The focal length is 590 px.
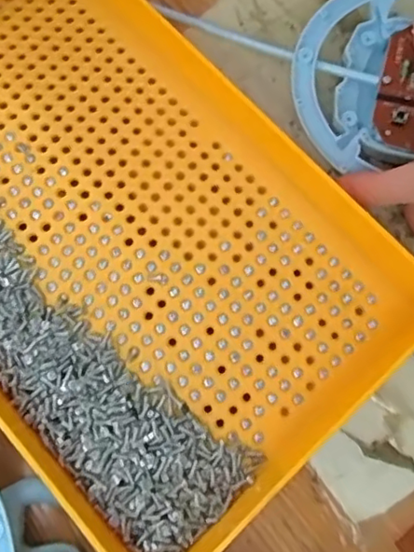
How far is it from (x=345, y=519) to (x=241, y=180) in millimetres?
141

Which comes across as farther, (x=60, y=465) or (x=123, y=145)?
(x=123, y=145)

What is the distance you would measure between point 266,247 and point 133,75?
0.320 ft

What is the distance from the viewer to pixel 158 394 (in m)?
0.232

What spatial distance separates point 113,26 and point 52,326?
139 mm

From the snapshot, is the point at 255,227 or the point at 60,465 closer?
the point at 60,465

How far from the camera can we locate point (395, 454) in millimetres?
243

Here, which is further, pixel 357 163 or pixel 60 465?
pixel 357 163

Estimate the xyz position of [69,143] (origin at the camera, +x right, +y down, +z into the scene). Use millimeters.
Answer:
(-60, -59, 250)

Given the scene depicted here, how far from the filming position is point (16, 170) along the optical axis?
247mm

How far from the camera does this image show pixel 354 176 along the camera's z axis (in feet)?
0.776

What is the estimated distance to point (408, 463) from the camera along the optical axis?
0.243 meters

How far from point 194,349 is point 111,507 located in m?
0.064

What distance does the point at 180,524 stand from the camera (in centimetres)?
22.0

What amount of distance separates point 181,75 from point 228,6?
52 mm

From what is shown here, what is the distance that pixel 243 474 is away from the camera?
22.8cm

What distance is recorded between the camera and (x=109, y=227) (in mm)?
243

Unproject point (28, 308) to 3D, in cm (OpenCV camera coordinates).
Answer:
(-7.1, 1.2, 23.3)

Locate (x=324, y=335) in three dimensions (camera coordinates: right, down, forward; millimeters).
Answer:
(46, 22, 241)

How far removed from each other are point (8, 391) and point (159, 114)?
5.11 inches

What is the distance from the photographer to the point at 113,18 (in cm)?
26.2
